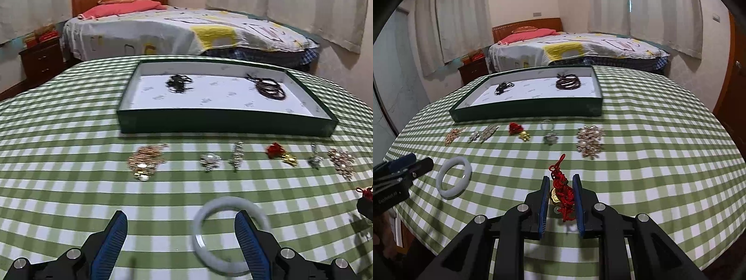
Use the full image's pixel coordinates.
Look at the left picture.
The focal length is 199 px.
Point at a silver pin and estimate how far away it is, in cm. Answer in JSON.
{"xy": [236, 155], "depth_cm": 22.2}
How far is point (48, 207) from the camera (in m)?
0.17
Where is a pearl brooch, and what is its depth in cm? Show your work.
Pixel: (209, 161)
Edge pixels: (200, 164), (220, 159)
Apparent size = sqrt((220 - 200)^2 + (164 - 159)^2) = 21 px
True size: about 2.3 cm
Depth = focal length * true size / apparent size = 199 * 2.3 / 21 = 21.8 cm
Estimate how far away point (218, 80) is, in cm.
37.4
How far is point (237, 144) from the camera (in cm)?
23.4
